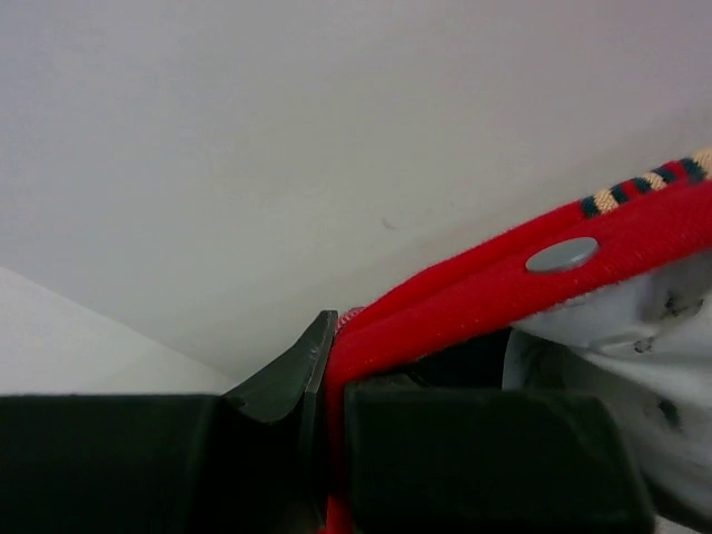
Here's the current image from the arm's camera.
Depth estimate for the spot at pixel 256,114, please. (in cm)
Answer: I'd say 36.1 cm.
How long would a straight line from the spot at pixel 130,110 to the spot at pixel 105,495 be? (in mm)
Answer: I get 379 mm.
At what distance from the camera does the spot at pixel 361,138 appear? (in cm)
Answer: 40.0 cm.
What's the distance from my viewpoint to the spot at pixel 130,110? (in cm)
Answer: I'd estimate 34.0 cm.
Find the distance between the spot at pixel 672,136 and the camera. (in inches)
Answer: I'd estimate 18.3 in.
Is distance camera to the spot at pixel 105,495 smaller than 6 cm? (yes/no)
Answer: yes
